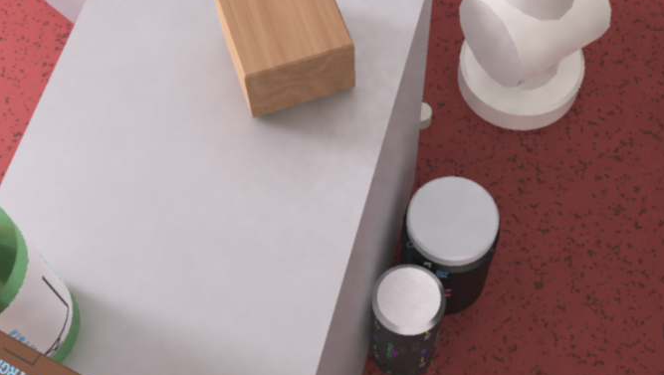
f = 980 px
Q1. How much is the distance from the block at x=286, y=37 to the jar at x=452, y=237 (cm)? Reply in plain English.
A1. The distance is about 25.4 centimeters.

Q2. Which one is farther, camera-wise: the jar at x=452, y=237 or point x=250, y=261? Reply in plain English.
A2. It's the jar at x=452, y=237.

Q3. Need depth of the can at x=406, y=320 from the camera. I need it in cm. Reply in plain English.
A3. Somewhere near 68.8 centimeters.

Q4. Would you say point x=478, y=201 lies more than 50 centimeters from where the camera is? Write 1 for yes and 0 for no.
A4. 1

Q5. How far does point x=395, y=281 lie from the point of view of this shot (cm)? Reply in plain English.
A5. The camera is 70.1 centimeters from point x=395, y=281.

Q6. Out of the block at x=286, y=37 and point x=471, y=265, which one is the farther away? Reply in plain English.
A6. Probably point x=471, y=265.

